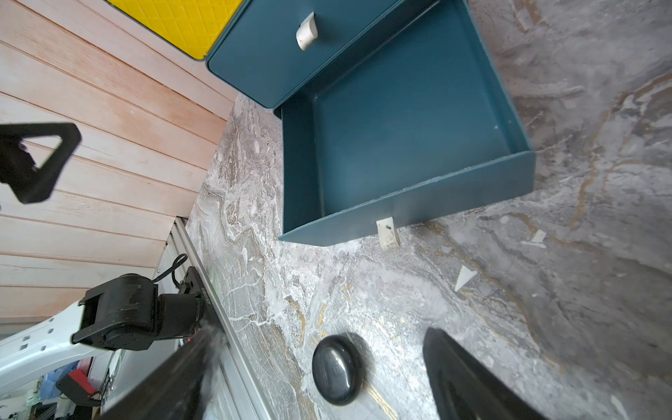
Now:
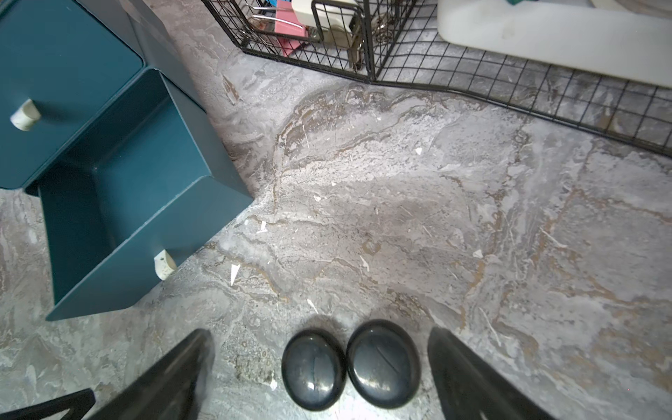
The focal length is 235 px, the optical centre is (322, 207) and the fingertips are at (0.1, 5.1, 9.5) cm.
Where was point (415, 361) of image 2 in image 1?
out of view
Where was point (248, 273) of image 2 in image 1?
[489, 290]
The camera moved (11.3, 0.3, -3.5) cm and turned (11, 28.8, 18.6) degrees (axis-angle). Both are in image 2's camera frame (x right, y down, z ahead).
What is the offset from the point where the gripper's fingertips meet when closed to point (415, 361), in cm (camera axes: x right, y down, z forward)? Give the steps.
In image 1: out of view, so can't triangulate
Depth ≈ 15.3 cm
Right of the camera ≈ 6.1 cm
Down from the camera ≈ 9.4 cm
Offset = (right, down, depth) - fingertips = (6.1, 9.4, 15.3) - (0.1, 5.1, 9.5) = (6.0, 4.3, 5.8) cm
Would the fingertips close on that exact spot? no
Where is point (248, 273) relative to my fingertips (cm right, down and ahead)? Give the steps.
In image 1: (489, 290)
Lens distortion: small
Without the rotation = (489, 290) rotated by (-11, -28.8, -18.6) degrees = (376, 288)
Shift in x = 376 - 248 = 128 px
Pixels from centre = 376 - 322 = 54 px
Depth = (focal length · move right - pixels from centre · move ahead) / shift = (235 · 11.3 - 54 · (-3.5)) / 128 = (2655.5 - (-189)) / 128 = 2844.5 / 128 = 22.2 cm
Right of the camera ≈ -7.0 cm
Down from the camera ≈ 5.9 cm
Offset = (right, down, depth) - fingertips = (-7.0, 5.9, 22.2) - (0.1, 5.1, 9.5) = (-7.1, 0.8, 12.7) cm
Would the fingertips close on that exact spot? no
